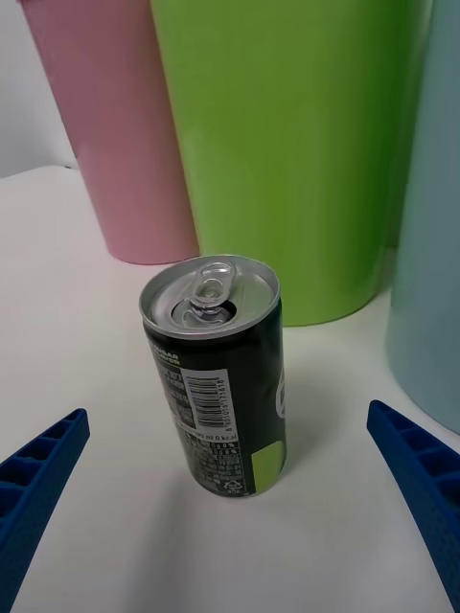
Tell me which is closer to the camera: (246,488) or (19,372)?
(246,488)

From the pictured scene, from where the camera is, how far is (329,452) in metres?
0.192

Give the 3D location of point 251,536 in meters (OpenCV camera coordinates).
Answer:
(0.011, 0.100, 0.164)

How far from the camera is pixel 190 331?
0.121m

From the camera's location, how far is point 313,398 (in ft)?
0.725

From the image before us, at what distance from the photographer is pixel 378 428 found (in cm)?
13.4

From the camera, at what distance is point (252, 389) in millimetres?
135

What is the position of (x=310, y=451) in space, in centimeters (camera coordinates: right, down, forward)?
(4.4, 7.3, 19.4)

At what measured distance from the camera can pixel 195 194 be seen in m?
0.261

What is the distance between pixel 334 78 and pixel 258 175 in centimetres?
6.1

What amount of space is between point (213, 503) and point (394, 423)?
3.86 inches

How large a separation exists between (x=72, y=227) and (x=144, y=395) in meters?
0.336

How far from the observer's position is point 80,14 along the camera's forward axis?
0.255 metres

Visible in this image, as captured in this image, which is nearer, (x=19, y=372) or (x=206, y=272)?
(x=206, y=272)

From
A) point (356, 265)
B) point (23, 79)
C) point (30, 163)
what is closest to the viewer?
point (356, 265)

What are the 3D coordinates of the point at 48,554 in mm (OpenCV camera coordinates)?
(-80, 110, 167)

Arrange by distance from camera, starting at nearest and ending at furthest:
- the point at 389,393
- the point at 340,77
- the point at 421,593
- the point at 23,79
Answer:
the point at 421,593
the point at 340,77
the point at 389,393
the point at 23,79

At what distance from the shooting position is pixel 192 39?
0.625 ft

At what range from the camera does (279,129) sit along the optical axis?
199 millimetres

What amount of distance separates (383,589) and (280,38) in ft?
0.783

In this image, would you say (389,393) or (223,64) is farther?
(389,393)

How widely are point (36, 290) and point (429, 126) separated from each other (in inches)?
13.67

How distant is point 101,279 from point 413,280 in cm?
28.5
